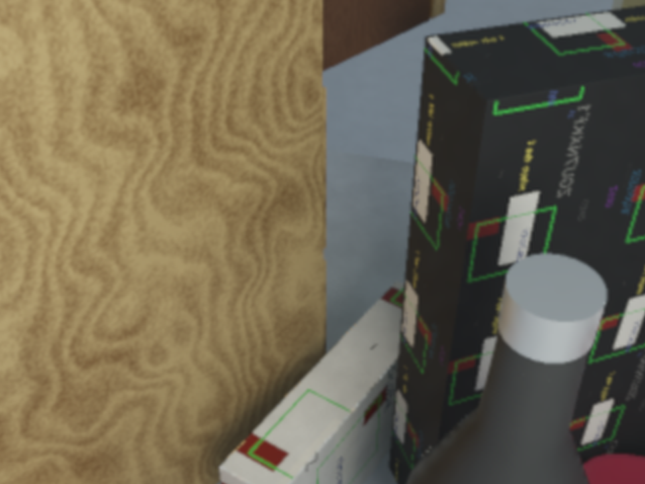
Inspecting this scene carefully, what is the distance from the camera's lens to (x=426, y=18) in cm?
50.8

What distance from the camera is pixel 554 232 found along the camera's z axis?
385 mm

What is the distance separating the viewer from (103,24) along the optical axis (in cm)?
34.2

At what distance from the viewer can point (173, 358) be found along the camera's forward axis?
46.1 cm

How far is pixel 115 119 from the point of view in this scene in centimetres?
36.5
